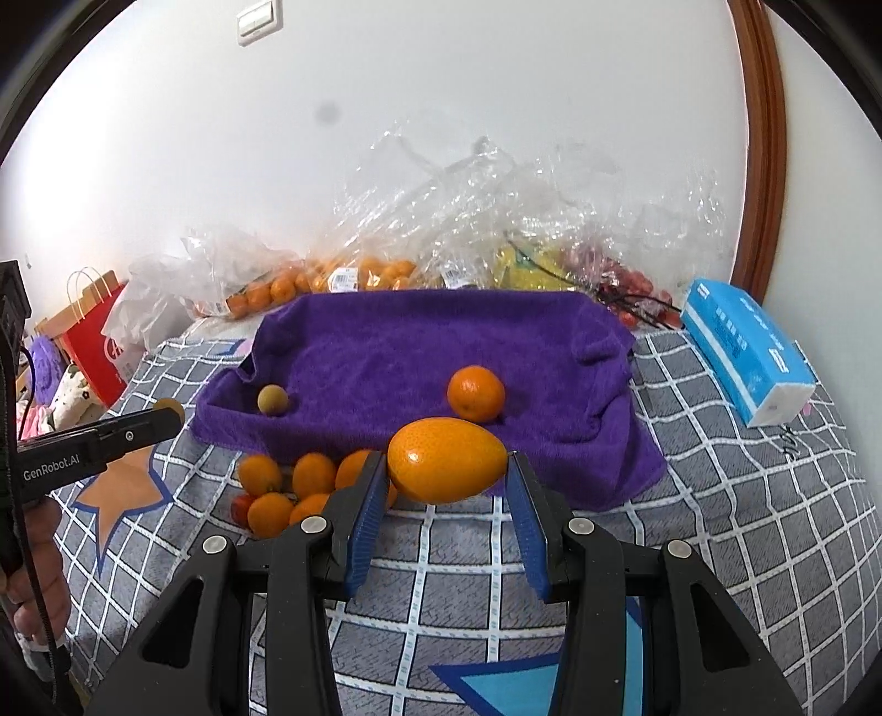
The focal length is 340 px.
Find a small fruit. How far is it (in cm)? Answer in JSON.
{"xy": [476, 394], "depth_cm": 23.1}
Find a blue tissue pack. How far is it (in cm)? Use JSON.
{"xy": [718, 331], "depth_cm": 24.4}
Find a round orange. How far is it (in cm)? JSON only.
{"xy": [313, 476], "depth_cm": 20.0}
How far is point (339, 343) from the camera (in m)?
0.355
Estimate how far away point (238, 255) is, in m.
0.366
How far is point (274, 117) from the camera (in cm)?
37.0
